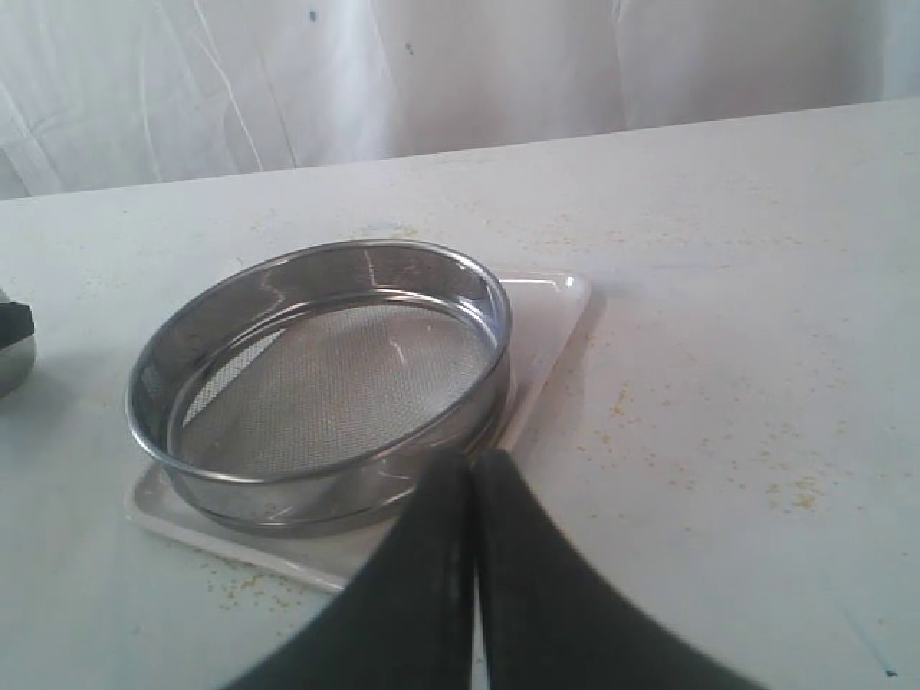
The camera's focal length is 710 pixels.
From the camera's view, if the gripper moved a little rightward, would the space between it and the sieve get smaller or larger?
larger
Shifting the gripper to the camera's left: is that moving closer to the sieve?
yes
